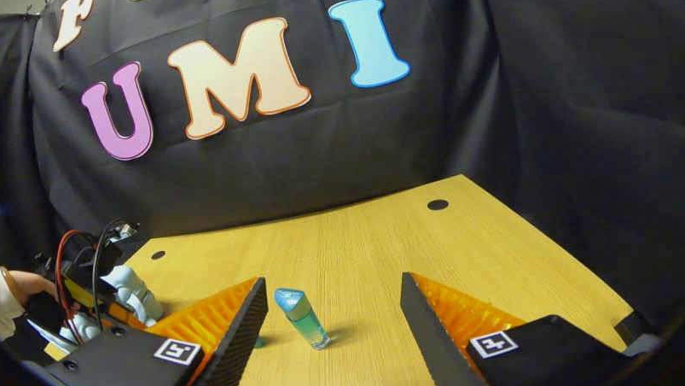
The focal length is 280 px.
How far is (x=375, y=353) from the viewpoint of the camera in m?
0.33

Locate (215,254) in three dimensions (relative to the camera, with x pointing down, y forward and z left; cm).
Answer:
(20.0, 69.2, 34.8)

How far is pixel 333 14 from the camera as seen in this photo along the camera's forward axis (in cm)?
58.8

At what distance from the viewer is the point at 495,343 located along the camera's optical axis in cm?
7.1

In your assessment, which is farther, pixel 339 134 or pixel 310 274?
pixel 339 134

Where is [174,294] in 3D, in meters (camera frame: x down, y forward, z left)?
(0.290, 0.532, 0.397)

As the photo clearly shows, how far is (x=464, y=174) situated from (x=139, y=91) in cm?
102.8

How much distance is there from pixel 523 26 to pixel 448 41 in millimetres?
271

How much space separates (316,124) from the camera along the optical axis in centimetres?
69.8

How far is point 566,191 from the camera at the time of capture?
2.119 feet

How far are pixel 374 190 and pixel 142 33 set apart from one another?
35.72 inches

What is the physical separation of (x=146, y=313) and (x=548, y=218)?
1144 millimetres

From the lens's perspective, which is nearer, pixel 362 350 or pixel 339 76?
pixel 362 350

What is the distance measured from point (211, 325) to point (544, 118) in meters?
0.92

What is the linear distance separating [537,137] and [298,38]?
31.08 inches

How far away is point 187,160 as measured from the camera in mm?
693

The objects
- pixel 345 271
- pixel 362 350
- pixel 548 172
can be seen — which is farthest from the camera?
pixel 548 172

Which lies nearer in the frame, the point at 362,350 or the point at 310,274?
the point at 362,350

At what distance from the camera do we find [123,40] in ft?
1.67

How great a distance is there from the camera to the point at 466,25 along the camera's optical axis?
628 mm

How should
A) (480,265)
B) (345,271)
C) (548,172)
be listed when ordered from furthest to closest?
1. (548,172)
2. (345,271)
3. (480,265)

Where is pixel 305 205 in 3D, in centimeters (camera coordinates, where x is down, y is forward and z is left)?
(4.2, 79.7, 10.6)

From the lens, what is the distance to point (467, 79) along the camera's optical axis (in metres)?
0.69
